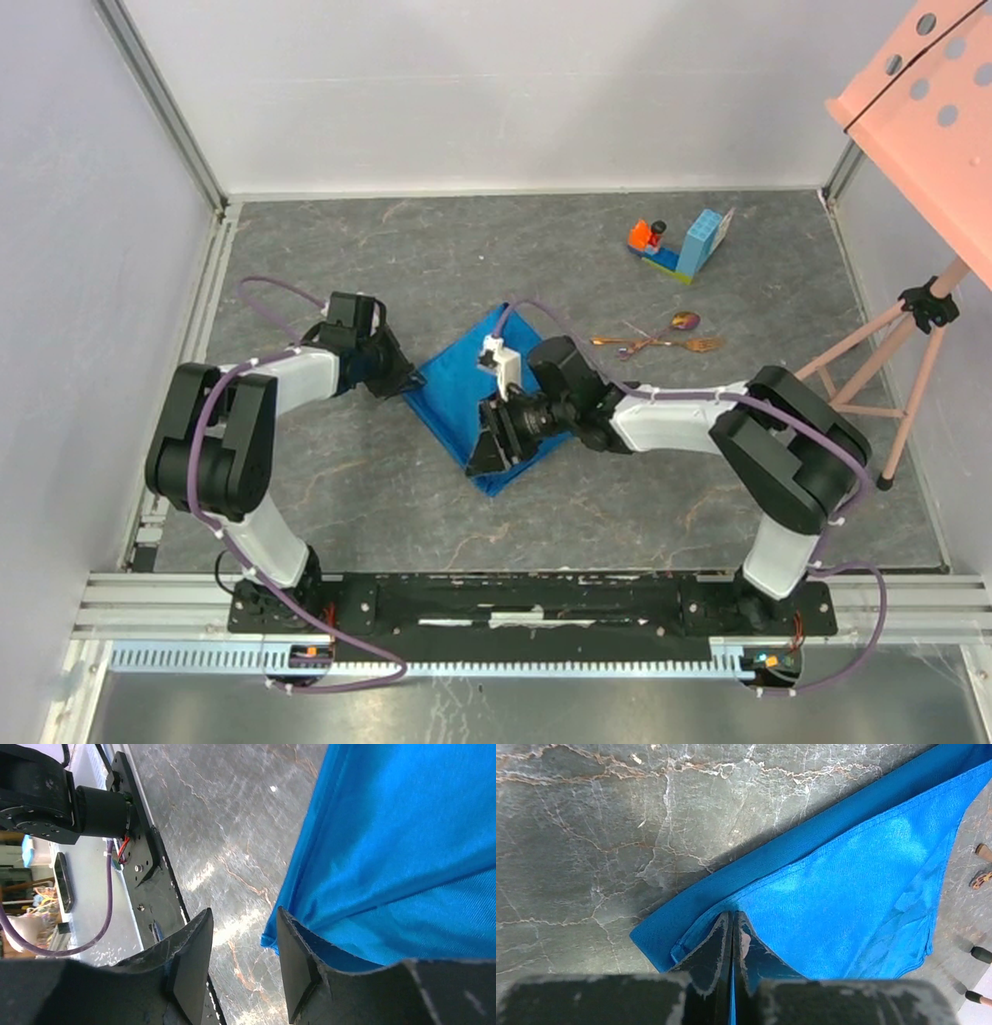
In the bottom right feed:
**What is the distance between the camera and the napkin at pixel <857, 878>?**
I'd estimate 18.1 cm.

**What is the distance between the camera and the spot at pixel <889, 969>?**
I'd estimate 30.2 cm.

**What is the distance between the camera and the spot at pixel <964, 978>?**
I'd estimate 56.0 cm.

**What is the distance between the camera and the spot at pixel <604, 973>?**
I'd estimate 12.8 cm.

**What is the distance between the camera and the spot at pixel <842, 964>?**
I'd estimate 22.5 cm.

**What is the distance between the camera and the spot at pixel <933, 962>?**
I'd estimate 39.9 cm.

